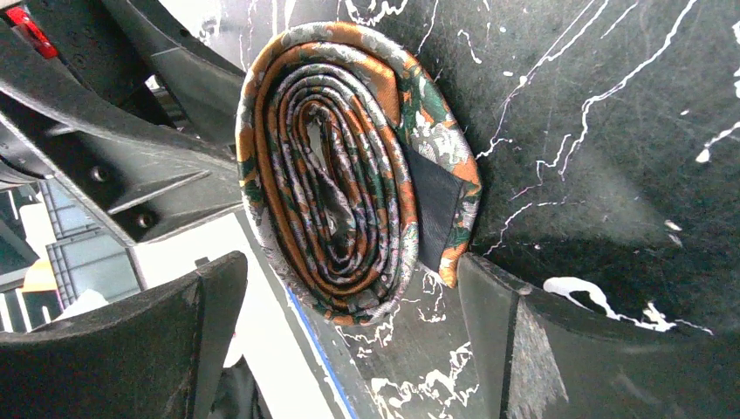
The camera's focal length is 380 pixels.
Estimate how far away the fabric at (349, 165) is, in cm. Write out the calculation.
Actual size ≈ 11.0 cm
Edge pixels: (287, 30), (406, 287)
Size in the image = √((406 - 287)² + (287 - 30)²) = 283 px
Distance from the camera = focal length · actual size / size in the image = 380 · 11.0 / 283 = 14.8 cm
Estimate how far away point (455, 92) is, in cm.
13.1
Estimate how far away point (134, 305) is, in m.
0.088
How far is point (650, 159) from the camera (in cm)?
9.0
